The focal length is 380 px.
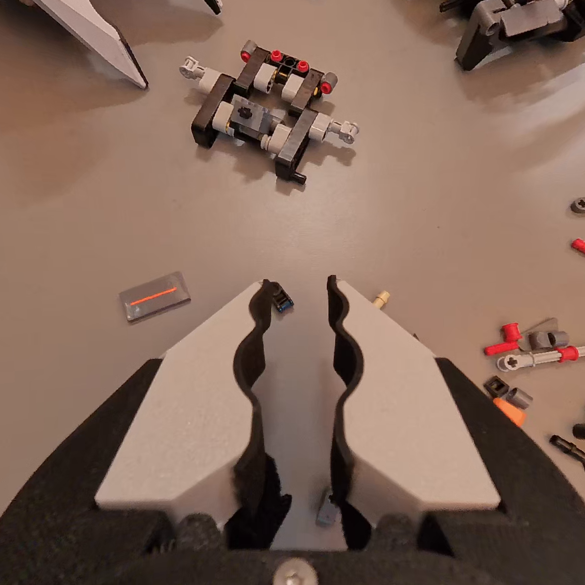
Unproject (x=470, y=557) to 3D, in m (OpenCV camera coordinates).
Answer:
(0.026, 0.039, 0.053)

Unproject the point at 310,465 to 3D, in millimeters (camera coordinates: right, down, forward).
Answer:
(8, 81, 170)

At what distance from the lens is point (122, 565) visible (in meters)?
0.05

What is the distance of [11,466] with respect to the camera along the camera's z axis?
17.2cm

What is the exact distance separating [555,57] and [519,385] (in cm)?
20.3

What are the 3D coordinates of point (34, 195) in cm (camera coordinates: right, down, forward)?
(-14.0, -5.1, 21.6)

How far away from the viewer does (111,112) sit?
0.760ft

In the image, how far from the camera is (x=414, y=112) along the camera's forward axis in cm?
22.9

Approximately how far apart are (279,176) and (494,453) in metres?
0.18

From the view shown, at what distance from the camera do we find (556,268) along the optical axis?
0.649ft

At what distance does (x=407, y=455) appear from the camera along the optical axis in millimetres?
68

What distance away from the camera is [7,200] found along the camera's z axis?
215mm

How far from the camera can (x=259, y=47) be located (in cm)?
22.5

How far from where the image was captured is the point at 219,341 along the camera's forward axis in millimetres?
98
